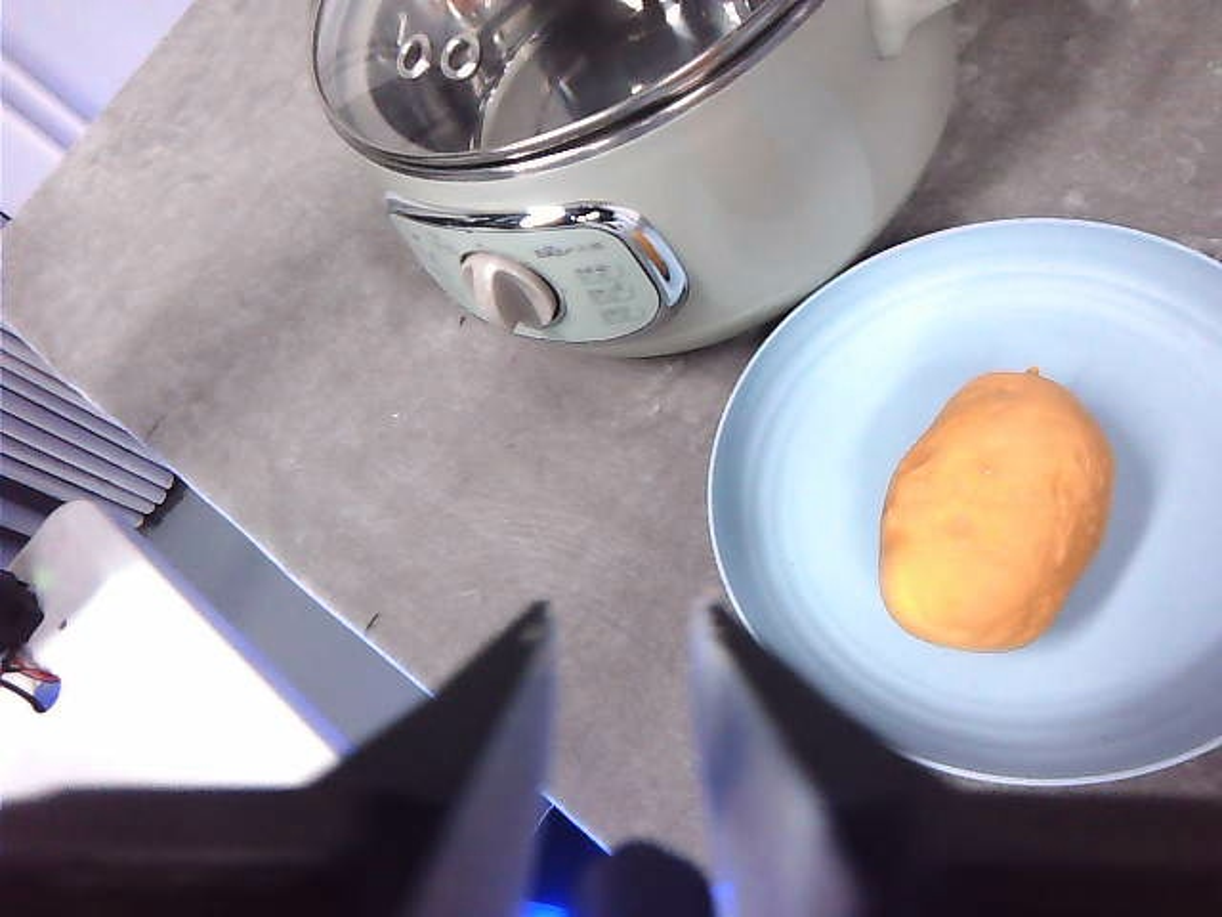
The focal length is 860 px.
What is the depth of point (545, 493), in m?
0.380
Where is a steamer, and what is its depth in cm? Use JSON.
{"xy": [764, 170], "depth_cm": 28.8}
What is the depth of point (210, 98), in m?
0.642
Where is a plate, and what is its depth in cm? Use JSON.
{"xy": [804, 459], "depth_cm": 33.5}
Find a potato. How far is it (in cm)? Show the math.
Position in the image: (997, 511)
Endpoints: (915, 637), (1071, 395)
Span in pixels = √((1071 - 915)² + (637 - 395)²) = 288 px
Actual span ≈ 8.9 cm
Depth = focal length × actual span / span in pixels = 860 × 8.9 / 288 = 26.6 cm
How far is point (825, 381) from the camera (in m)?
0.344
